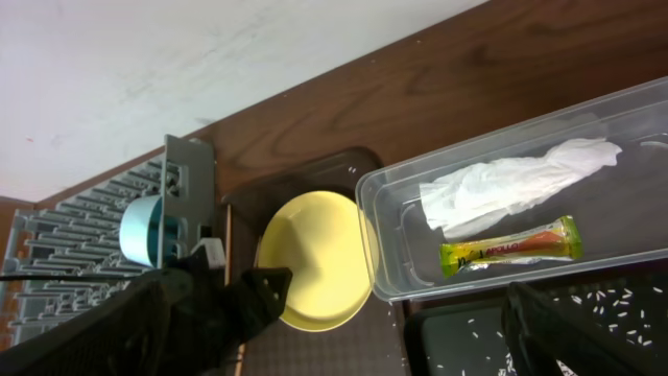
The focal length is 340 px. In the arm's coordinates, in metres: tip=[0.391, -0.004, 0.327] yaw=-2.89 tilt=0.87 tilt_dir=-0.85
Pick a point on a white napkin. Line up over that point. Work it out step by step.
White napkin: pixel (497, 188)
Going straight down, the gripper lands at: (474, 304)
Gap right in the picture ≈ 0.040 m
Gap up in the picture ≈ 0.120 m
Picture right, in the arm's axes = (cos(yaw), sin(yaw)) = (cos(-2.89), sin(-2.89)) = (-0.969, -0.249)
Picture up, in the arm's axes = (-sin(yaw), cos(yaw)) = (0.249, -0.969)
Move = gap right · picture right + gap up · picture up = 0.040 · (-0.969, -0.249) + 0.120 · (0.249, -0.969) = (-0.009, -0.126) m
New position = tip + move = (0.391, -0.004) + (-0.009, -0.126) = (0.382, -0.130) m
Distance to move = √((-0.009)² + (-0.126)²) = 0.126 m
Lined up before moving (within 0.02 m)? 0.126 ≥ 0.02, so no
